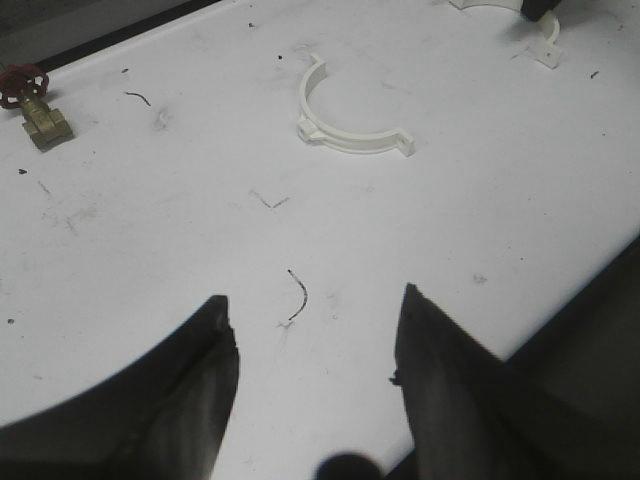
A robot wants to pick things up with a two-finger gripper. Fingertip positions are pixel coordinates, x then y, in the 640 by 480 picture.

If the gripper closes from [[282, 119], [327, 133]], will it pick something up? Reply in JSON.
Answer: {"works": false, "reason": "finger_hits_object"}

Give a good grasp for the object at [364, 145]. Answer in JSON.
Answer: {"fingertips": [[331, 122], [339, 161]]}

